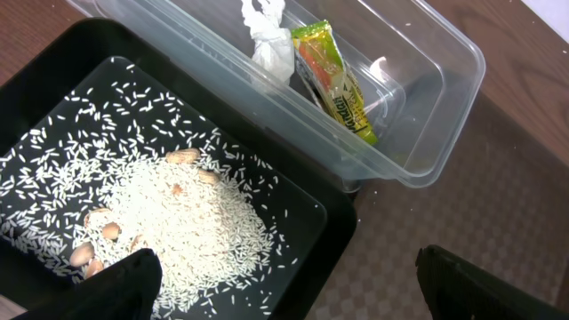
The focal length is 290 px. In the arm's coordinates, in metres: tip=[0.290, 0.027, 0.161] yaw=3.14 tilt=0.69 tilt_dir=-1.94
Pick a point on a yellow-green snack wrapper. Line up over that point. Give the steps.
Yellow-green snack wrapper: at (331, 76)
Spot straight below the gripper: (230, 231)
Error right in the picture ≈ 0.087 m
Error up in the picture ≈ 0.145 m
Picture right, in the arm's axes = (cos(yaw), sin(yaw)) = (cos(3.14), sin(3.14)) = (-1.000, 0.002)
Picture up, in the arm's axes = (-sin(yaw), cos(yaw)) = (-0.002, -1.000)
Move = error right × picture right + error up × picture up = 0.087 × (-1.000, 0.002) + 0.145 × (-0.002, -1.000) = (-0.087, -0.145) m
Target = tip + move = (0.290, 0.027) + (-0.087, -0.145) = (0.203, -0.118) m
Length of the move = √((-0.087)² + (-0.145)²) = 0.169 m
Lined up to begin with (within 0.02 m)? 0.169 ≥ 0.02, so no
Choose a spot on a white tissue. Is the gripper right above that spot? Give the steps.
White tissue: at (273, 56)
Spot straight below the gripper: (230, 231)
Error right in the picture ≈ 0.027 m
Error up in the picture ≈ 0.150 m
Picture right, in the arm's axes = (cos(yaw), sin(yaw)) = (cos(3.14), sin(3.14)) = (-1.000, 0.002)
Picture up, in the arm's axes = (-sin(yaw), cos(yaw)) = (-0.002, -1.000)
Move = error right × picture right + error up × picture up = 0.027 × (-1.000, 0.002) + 0.150 × (-0.002, -1.000) = (-0.027, -0.150) m
Target = tip + move = (0.290, 0.027) + (-0.027, -0.150) = (0.263, -0.123) m
Length of the move = √((-0.027)² + (-0.150)²) = 0.152 m
Lined up (within 0.02 m)? 0.152 ≥ 0.02, so no
